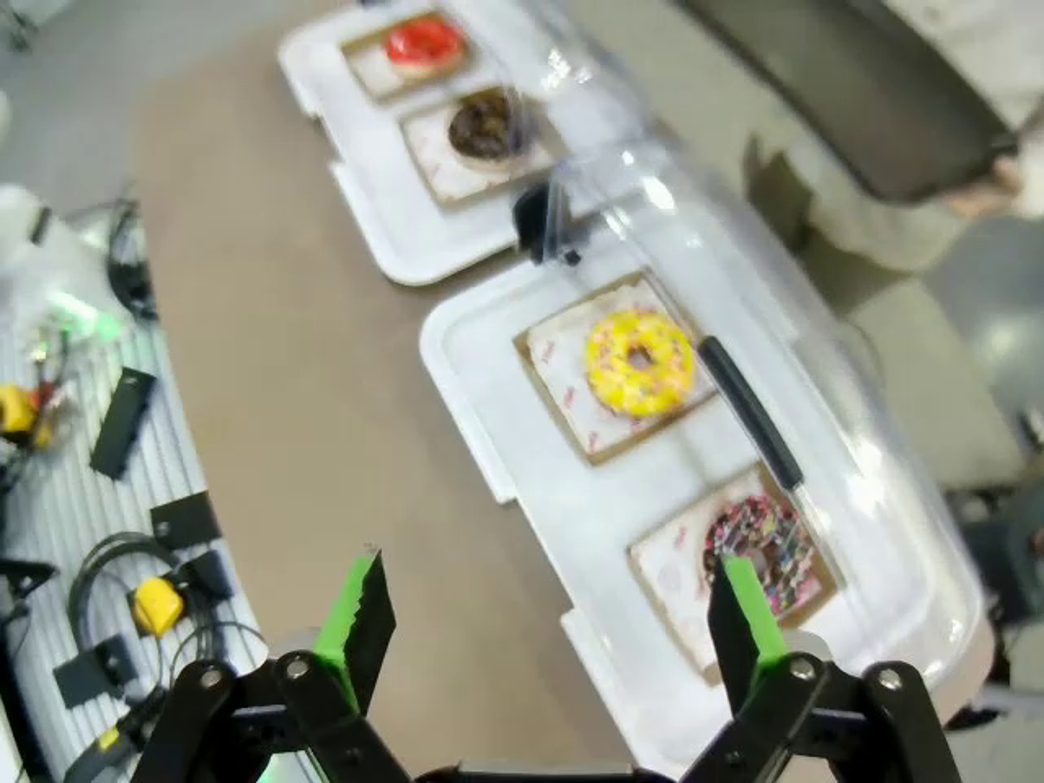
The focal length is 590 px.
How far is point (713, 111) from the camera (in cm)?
161.3
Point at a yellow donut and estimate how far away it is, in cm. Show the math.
Location: (640, 351)
Edges: (640, 312), (640, 415)
Size in the image = 415 - 312 = 103 px
Actual size ~ 8.9 cm
Depth = focal length * actual size / size in the image = 590 * 8.9 / 103 = 51.0 cm
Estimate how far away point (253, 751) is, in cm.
8.9
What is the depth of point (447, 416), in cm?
51.3
